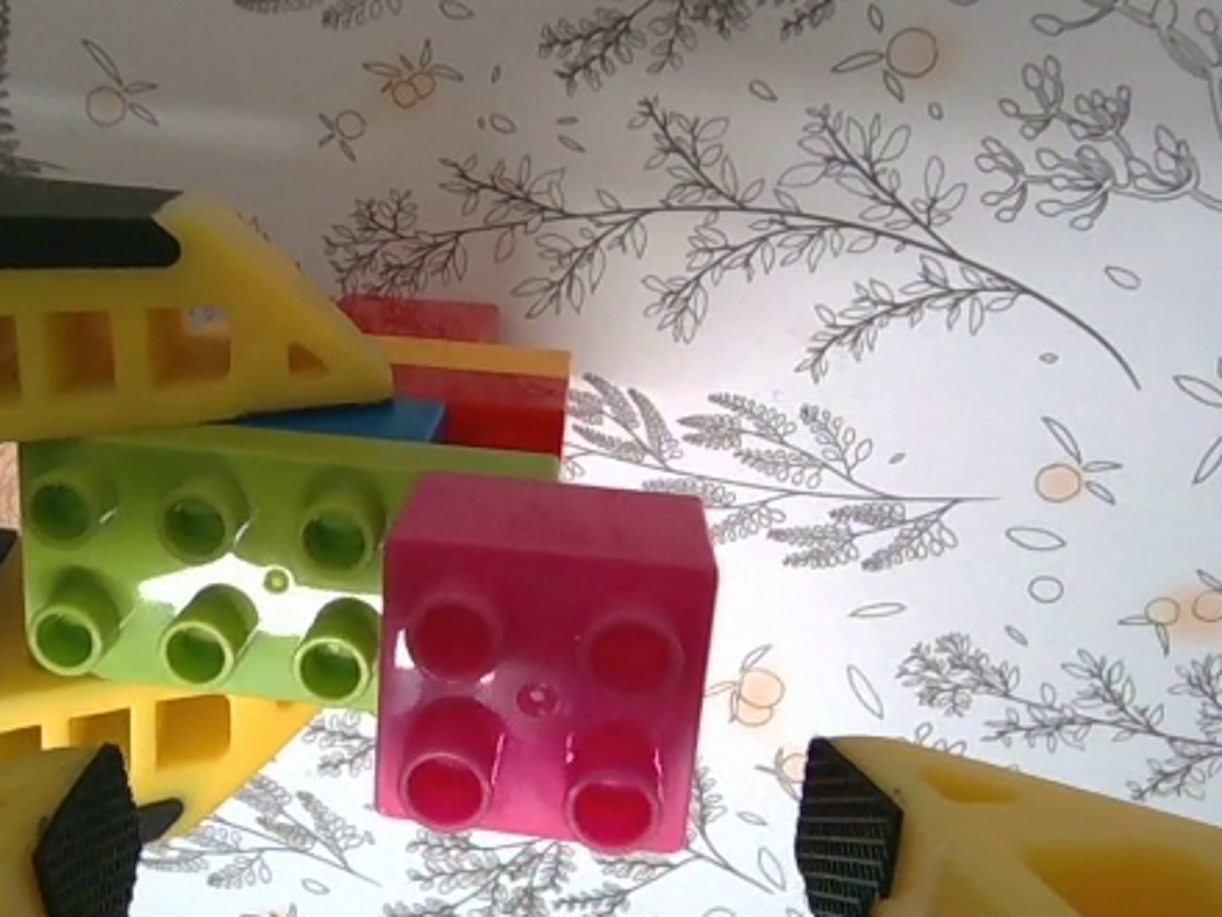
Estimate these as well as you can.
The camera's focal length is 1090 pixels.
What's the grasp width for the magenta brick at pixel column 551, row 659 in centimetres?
Approx. 3.1 cm.

